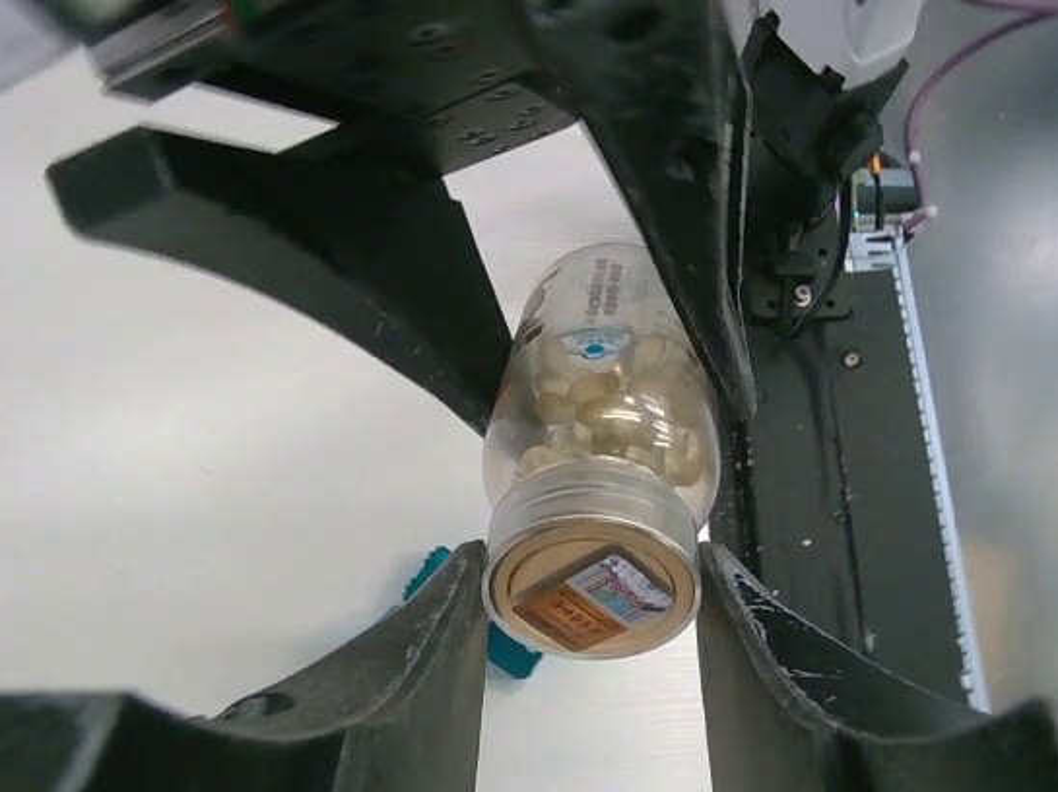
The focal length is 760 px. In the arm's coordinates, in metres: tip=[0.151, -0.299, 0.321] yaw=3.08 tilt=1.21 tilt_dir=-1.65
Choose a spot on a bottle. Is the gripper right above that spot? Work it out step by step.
Bottle: at (600, 447)
Spot straight below the gripper: (601, 561)
Offset right in the picture ≈ 0.000 m
Offset up in the picture ≈ 0.018 m
Picture right, in the arm's axes = (cos(yaw), sin(yaw)) = (cos(3.08), sin(3.08)) = (-0.998, 0.062)
Picture up, in the arm's axes = (-sin(yaw), cos(yaw)) = (-0.062, -0.998)
Move = offset right * picture right + offset up * picture up = 0.000 * (-0.998, 0.062) + 0.018 * (-0.062, -0.998) = (-0.001, -0.018) m
Goal = tip + move = (0.151, -0.299) + (-0.001, -0.018) = (0.150, -0.317) m
Distance to move = sqrt((-0.001)^2 + (-0.018)^2) = 0.018 m
Lined up (within 0.02 m)? 0.018 < 0.02, so yes
